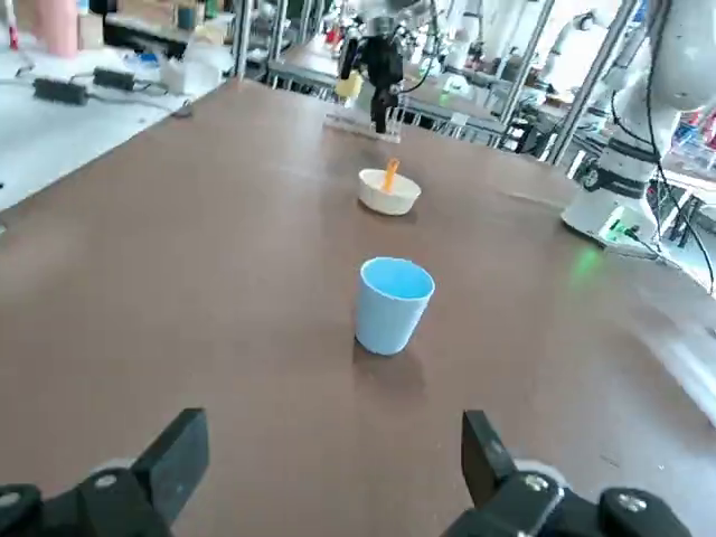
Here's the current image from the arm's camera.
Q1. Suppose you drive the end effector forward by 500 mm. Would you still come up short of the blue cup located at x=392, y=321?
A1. no

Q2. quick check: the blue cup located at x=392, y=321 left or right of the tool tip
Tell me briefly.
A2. Going by the photo, right.

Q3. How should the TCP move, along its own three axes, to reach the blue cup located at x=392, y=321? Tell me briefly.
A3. Shift 36 mm right, 32 mm down and 279 mm forward.

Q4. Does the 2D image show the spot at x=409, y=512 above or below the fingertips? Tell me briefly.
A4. The spot at x=409, y=512 appears below the fingertips in the 2D image.

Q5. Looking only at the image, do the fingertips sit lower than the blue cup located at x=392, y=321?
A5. Yes.

